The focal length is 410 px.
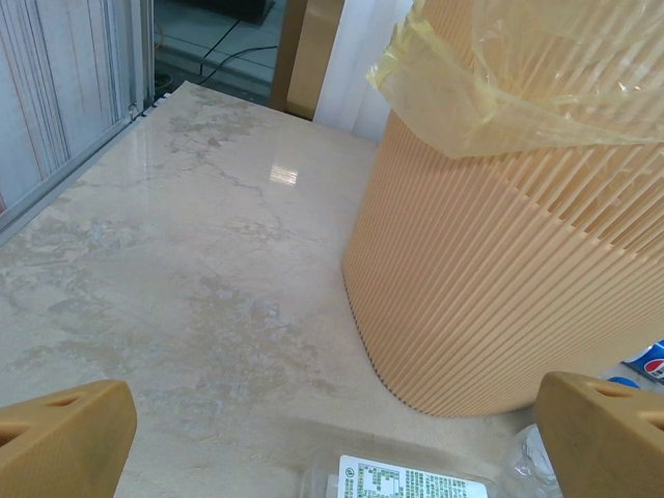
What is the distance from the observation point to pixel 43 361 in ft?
0.876

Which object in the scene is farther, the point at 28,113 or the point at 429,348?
the point at 28,113

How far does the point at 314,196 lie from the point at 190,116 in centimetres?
20.3

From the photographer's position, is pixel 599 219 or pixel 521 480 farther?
pixel 521 480

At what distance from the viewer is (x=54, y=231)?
0.342m

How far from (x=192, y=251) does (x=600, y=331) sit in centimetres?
31.2

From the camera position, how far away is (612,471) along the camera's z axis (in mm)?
68

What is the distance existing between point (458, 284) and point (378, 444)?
139mm

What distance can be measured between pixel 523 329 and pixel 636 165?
0.105 meters

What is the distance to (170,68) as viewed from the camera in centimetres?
224.8

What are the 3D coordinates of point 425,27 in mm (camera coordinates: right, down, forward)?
(52, -117, 214)

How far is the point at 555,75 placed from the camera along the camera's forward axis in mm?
147

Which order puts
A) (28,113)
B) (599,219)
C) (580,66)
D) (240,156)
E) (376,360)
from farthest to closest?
(240,156) → (28,113) → (376,360) → (599,219) → (580,66)

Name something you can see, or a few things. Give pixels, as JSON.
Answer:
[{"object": "clear white-labelled bottle", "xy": [405, 482]}]

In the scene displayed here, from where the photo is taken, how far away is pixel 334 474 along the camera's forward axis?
23.1 cm

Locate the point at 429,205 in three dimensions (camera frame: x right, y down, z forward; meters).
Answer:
(0.060, -0.024, 0.240)

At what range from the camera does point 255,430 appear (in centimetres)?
27.3

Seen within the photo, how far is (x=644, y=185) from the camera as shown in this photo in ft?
0.494
